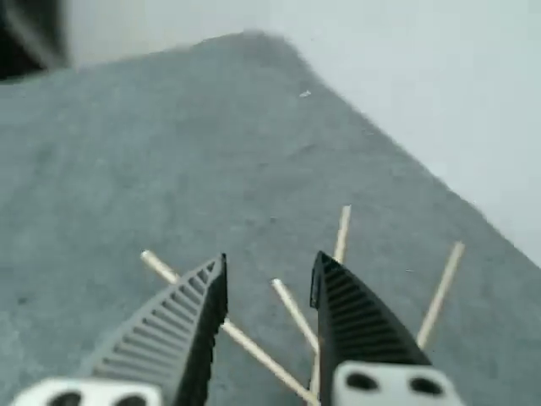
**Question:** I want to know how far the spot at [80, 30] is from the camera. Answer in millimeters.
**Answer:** 951

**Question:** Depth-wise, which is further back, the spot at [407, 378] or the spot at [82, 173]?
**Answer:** spot at [82, 173]

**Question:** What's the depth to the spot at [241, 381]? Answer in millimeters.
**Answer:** 258

